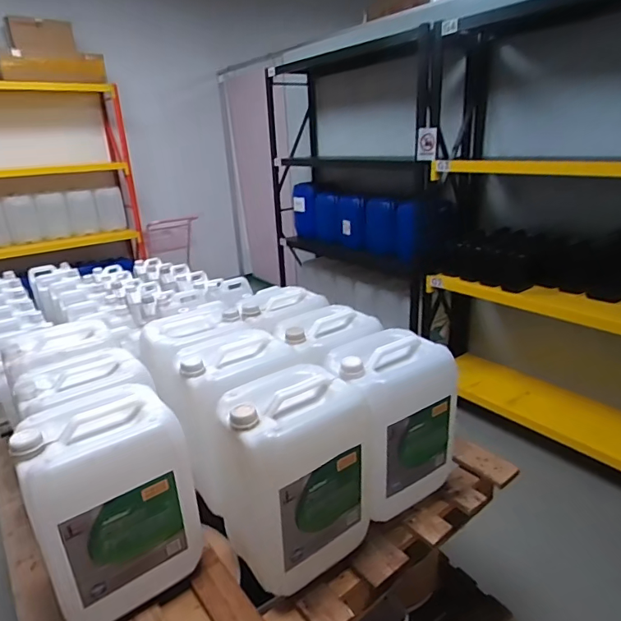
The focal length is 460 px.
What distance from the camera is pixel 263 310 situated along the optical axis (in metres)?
1.402

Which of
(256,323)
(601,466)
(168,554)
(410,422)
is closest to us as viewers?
(168,554)

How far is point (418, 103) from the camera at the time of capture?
243.5 cm

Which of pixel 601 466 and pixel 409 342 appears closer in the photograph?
pixel 409 342

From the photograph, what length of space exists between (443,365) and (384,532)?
0.423 m

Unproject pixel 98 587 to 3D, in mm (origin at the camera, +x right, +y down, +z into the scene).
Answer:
(-394, 515, 854)

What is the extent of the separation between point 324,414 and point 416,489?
1.252ft

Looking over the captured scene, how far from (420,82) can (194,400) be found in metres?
2.095

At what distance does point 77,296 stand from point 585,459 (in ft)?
8.214

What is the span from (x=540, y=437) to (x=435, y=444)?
1612 mm

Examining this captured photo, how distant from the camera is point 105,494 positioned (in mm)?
813

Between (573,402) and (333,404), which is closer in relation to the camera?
(333,404)

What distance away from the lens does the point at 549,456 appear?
239.1 centimetres

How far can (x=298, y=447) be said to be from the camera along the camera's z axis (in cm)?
91.7

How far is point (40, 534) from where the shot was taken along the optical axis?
0.768 metres

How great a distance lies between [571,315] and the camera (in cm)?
207.1

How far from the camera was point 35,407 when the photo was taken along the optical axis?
945 mm

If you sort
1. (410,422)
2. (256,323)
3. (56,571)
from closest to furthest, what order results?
(56,571)
(410,422)
(256,323)

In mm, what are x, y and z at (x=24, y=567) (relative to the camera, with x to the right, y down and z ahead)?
(-641, 575, 1033)

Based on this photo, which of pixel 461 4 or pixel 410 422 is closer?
pixel 410 422

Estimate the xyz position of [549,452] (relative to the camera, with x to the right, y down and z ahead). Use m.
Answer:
(1.251, 0.741, 2.378)

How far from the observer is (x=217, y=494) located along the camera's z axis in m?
1.080

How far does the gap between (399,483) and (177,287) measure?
158.0 centimetres
